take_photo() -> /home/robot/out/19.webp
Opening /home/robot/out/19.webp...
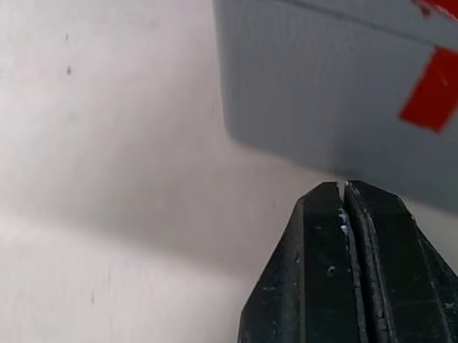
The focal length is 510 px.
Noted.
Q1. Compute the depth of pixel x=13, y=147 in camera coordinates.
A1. ~109 mm

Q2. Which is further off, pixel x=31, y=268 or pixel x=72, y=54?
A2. Pixel x=72, y=54

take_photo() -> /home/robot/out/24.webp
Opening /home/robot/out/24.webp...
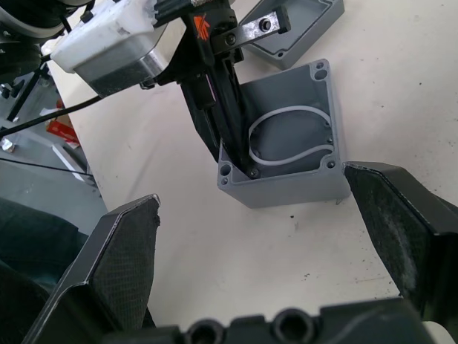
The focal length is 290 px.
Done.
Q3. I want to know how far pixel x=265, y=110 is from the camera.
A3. ~214 mm

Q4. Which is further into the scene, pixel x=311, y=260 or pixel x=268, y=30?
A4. Pixel x=311, y=260

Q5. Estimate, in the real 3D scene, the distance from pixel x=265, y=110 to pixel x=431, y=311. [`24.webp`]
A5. ~168 mm

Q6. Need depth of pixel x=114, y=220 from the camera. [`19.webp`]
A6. ~100 mm

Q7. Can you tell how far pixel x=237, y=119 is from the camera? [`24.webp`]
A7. ~183 mm

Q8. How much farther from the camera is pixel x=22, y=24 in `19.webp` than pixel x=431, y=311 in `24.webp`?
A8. 60 mm

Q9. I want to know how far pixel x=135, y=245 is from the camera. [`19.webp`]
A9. ~97 mm

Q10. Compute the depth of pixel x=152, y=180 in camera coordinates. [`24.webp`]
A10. ~258 mm

